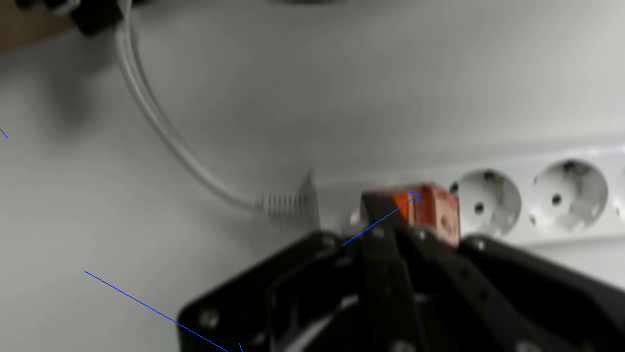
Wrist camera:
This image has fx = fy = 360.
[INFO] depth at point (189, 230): 23.4 cm
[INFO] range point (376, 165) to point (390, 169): 1.9 cm
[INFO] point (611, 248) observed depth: 23.2 cm
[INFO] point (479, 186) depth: 20.2 cm
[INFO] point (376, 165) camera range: 22.1 cm
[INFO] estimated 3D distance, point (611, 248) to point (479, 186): 11.1 cm
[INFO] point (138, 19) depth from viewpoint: 20.3 cm
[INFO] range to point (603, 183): 18.5 cm
